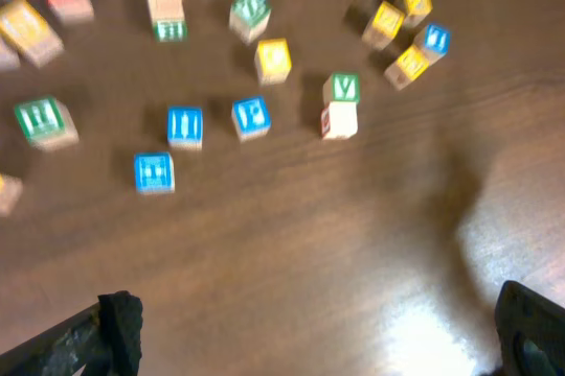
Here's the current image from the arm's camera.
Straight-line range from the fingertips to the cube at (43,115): 12.2 in.
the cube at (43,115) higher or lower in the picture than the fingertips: Higher.
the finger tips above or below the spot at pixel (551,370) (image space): Above.
